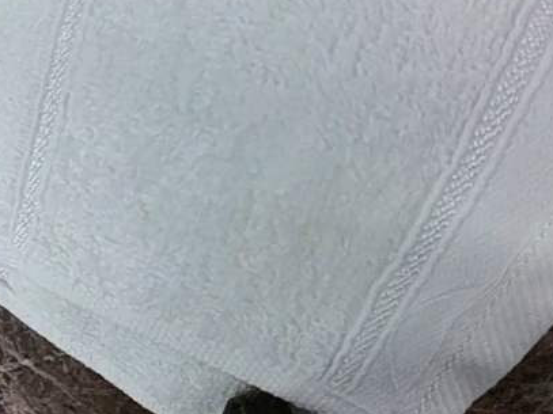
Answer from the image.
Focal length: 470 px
Is the surface at 516,411 nearer than 40 millimeters to the camera or not?
1. No
2. Yes
Answer: 1.
is the camera less than 200 millimeters away from the surface at 272,392
1. Yes
2. No
Answer: 1.
Give me the range from the camera to the surface at 52,162.
1. 40 millimeters
2. 86 millimeters
3. 183 millimeters
4. 19 millimeters
Answer: 2.
The surface at 387,86 is how far from the camera?
1. 73 millimeters
2. 117 millimeters
Answer: 1.
